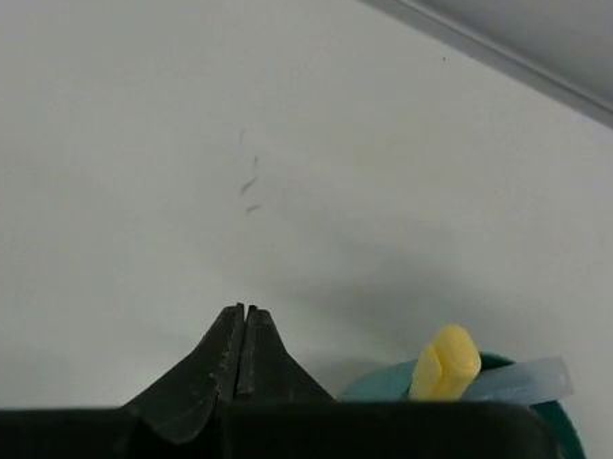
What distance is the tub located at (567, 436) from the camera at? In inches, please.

12.5 inches

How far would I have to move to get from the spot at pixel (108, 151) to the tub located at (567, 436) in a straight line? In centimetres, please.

33.3 centimetres

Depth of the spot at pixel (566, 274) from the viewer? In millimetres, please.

498 millimetres

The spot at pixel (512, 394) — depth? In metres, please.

0.301 metres

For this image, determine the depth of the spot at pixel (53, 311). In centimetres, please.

29.8 centimetres

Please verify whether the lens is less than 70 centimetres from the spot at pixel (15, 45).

Yep

